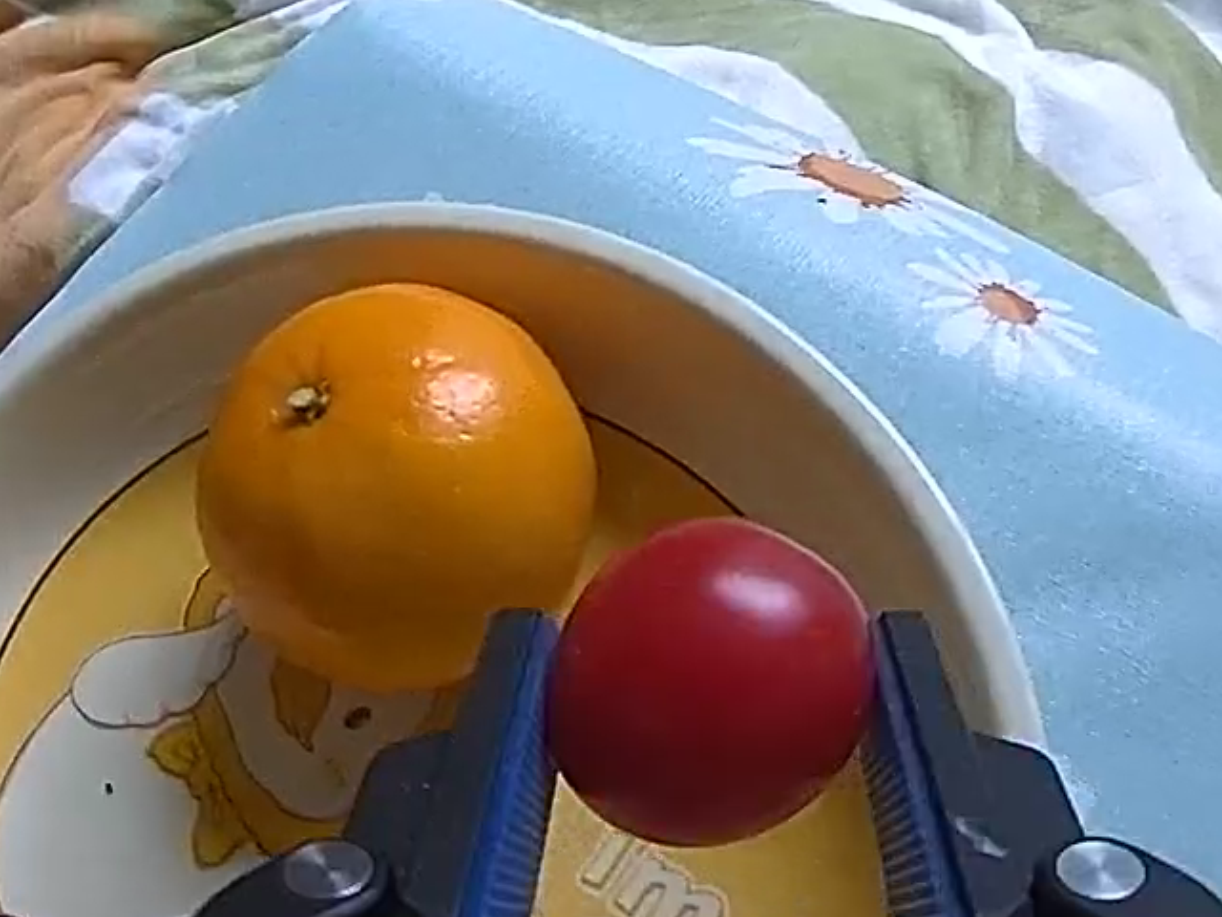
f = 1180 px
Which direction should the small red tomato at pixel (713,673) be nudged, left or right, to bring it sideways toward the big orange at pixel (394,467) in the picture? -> left
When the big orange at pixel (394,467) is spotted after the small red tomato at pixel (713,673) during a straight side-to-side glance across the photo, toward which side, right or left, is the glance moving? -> left
